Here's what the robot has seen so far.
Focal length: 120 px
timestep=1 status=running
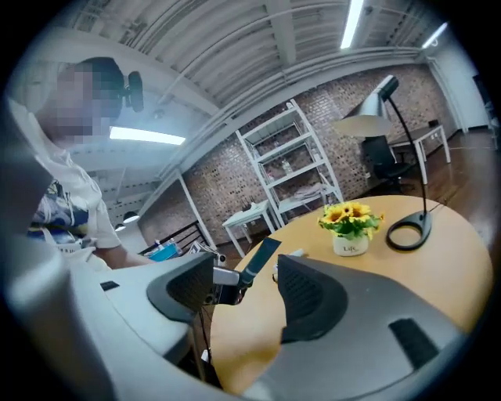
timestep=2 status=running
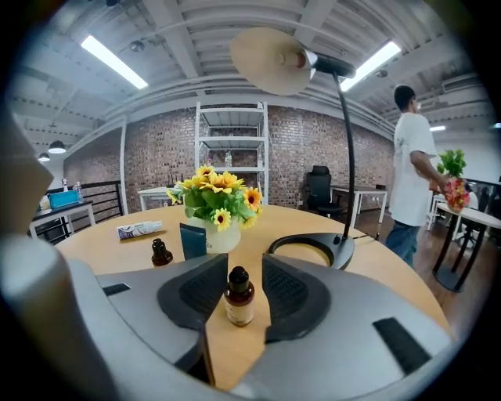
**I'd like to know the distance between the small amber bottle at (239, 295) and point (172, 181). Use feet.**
8.5

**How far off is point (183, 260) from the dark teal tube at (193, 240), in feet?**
0.5

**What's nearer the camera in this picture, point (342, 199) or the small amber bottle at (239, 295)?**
small amber bottle at (239, 295)

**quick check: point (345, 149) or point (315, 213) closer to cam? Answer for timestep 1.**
point (315, 213)

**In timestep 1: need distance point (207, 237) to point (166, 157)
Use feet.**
8.5

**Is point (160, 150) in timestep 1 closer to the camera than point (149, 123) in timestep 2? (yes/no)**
No

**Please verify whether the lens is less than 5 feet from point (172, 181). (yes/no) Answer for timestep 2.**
No

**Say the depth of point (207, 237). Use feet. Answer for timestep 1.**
10.4

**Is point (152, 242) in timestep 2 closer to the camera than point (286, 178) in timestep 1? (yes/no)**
Yes

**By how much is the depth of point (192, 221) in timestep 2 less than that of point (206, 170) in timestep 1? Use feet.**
8.7

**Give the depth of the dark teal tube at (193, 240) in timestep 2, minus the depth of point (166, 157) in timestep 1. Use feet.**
-9.2

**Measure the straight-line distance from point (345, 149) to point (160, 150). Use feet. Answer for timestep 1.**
13.5

